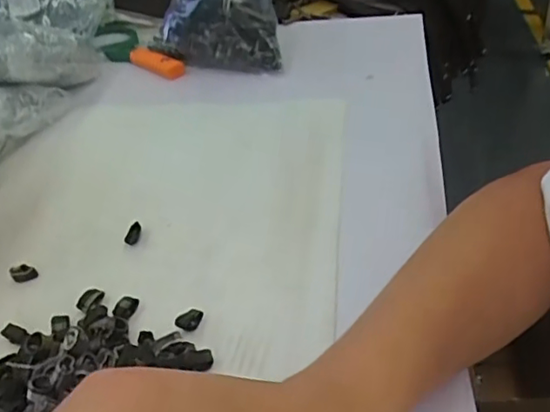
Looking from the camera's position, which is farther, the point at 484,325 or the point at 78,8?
the point at 78,8

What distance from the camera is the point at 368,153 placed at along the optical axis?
753 millimetres

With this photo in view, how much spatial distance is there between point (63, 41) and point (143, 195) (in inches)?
10.36

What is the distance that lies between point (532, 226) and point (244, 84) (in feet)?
1.316

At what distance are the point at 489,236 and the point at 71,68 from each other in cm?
48.8

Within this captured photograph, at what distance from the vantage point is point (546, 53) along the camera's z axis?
2.259m

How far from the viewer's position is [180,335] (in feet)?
1.153

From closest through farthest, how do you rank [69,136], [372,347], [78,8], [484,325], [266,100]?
[372,347], [484,325], [69,136], [266,100], [78,8]

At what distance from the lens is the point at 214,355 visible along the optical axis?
35.2cm

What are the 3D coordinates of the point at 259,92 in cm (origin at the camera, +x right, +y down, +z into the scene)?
(-1.7, -12.9, 64.4)

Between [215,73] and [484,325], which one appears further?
[215,73]

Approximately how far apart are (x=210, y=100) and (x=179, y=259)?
0.828 ft

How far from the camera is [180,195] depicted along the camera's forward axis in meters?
0.465

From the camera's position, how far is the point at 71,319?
15.21 inches

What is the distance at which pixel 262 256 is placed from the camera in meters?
0.412

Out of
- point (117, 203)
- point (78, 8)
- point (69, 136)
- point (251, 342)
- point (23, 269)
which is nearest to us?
point (251, 342)

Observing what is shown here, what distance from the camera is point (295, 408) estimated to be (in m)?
0.197

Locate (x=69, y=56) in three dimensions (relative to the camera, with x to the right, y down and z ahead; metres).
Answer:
(-0.224, -0.164, 0.620)

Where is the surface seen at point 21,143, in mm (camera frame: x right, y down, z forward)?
(-249, -61, 559)

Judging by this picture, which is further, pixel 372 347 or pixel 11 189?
pixel 11 189

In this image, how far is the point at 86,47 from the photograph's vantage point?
66.0cm

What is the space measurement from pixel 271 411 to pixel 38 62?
50.8cm

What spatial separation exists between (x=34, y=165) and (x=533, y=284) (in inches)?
17.26
